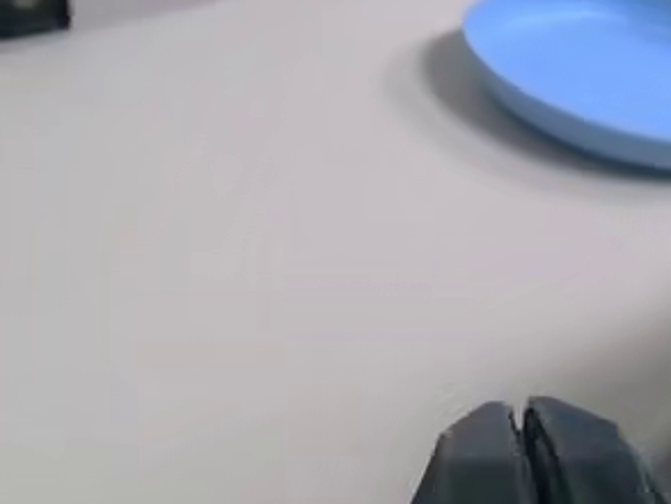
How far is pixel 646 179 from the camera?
39.5cm

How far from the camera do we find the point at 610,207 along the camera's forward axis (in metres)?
0.375

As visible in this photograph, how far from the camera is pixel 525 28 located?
1.693 feet

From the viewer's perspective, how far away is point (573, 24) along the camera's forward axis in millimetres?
527

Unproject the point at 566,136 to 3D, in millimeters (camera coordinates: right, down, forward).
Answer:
(105, -52, 404)

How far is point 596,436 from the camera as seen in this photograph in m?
0.078

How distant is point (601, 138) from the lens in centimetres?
39.5

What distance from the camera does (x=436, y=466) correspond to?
3.04 inches

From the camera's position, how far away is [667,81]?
1.545ft

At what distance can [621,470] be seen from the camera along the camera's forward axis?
0.240ft
